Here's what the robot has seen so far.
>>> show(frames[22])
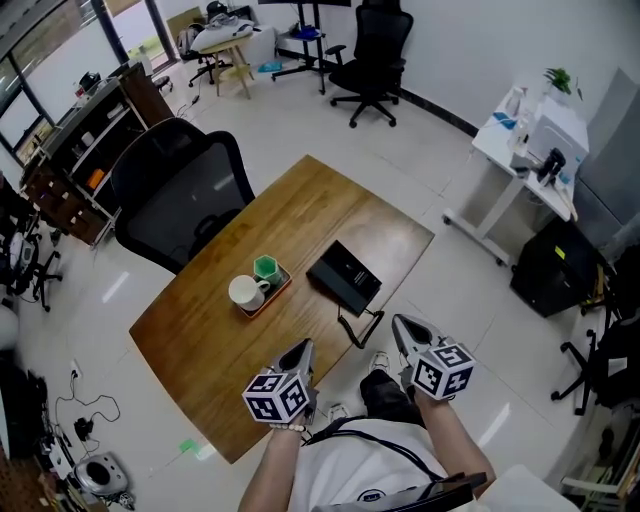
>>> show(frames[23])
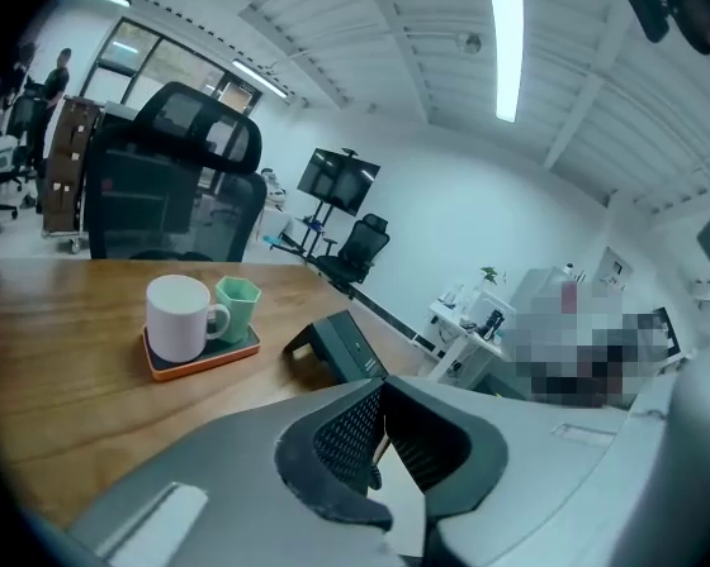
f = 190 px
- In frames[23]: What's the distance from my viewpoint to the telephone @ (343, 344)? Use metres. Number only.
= 0.33
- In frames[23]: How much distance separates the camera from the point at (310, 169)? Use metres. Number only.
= 2.43
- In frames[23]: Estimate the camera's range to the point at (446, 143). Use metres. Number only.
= 1.84
